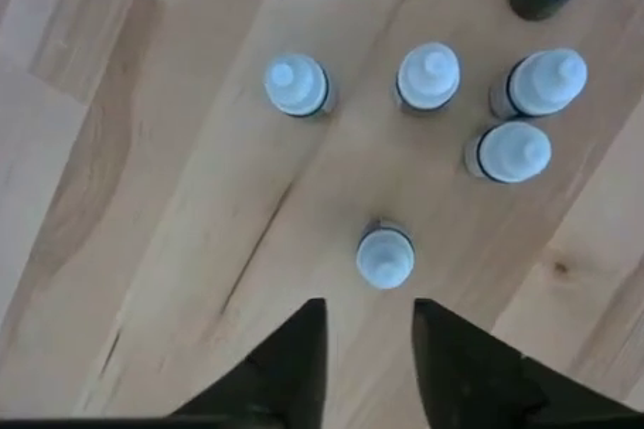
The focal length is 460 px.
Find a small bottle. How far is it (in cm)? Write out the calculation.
Location: (542, 84)
Edges: (533, 54), (542, 115)
Apparent span = √((542 - 533)² + (115 - 54)²) = 62 px
Actual span ≈ 1.7 cm
Distance = focal length × actual span / apparent span = 460 × 1.7 / 62 = 12.6 cm
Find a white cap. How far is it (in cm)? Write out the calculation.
Location: (429, 68)
Edges: (428, 43), (428, 108)
Apparent span = 108 - 43 = 65 px
Actual span ≈ 1.7 cm
Distance = focal length × actual span / apparent span = 460 × 1.7 / 65 = 12.0 cm
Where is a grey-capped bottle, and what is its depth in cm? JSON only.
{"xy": [537, 13], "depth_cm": 15.3}
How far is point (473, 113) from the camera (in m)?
0.16
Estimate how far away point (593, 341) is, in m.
0.17
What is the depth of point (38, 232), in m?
0.19
